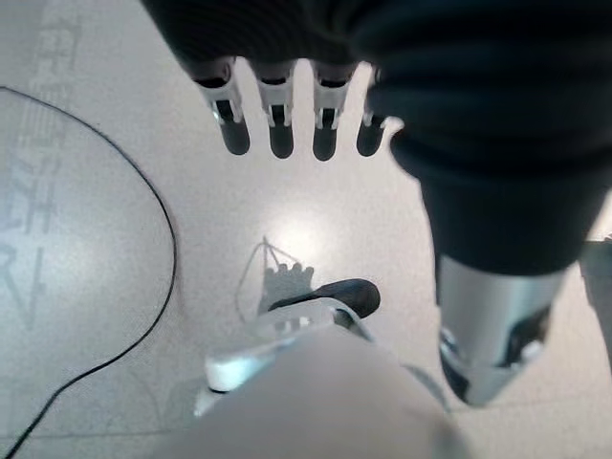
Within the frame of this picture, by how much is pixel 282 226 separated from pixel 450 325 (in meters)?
0.46

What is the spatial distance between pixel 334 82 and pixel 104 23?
28.68 inches

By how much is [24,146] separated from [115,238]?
0.826 ft

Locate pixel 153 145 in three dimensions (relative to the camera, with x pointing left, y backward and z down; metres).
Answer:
(0.298, -0.555, -0.190)

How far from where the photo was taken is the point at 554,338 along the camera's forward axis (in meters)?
0.55

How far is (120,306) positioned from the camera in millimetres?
497

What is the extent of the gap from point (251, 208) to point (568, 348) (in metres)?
0.64

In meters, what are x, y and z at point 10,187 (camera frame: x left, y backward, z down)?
(0.539, -0.523, -0.106)

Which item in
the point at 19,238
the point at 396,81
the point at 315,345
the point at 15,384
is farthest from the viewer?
the point at 19,238

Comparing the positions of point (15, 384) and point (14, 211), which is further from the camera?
point (14, 211)

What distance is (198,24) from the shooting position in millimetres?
76

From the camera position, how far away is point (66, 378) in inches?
18.67

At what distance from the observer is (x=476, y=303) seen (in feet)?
0.28

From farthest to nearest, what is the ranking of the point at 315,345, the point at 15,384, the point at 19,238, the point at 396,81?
the point at 19,238, the point at 15,384, the point at 315,345, the point at 396,81

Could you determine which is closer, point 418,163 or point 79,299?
point 418,163

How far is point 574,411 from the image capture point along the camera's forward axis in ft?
1.70

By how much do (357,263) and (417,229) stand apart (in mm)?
136

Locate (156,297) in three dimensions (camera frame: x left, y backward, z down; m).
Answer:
(0.265, -0.503, 0.086)

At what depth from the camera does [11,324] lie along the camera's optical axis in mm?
483

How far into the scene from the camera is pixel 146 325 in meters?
0.49

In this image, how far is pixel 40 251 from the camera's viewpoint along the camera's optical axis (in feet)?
1.66

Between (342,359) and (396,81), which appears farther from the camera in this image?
(342,359)

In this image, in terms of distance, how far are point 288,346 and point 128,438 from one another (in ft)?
1.27
